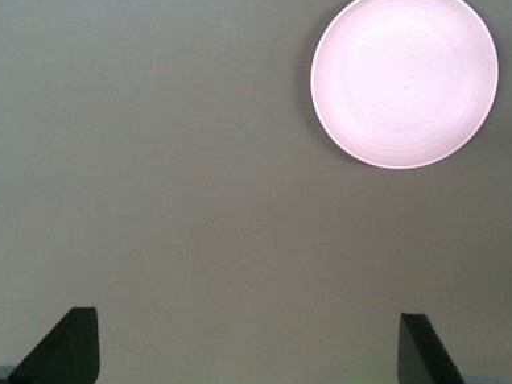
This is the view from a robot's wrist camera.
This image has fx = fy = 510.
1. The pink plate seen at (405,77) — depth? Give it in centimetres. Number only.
56.6
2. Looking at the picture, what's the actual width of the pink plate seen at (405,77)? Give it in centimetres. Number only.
19.9
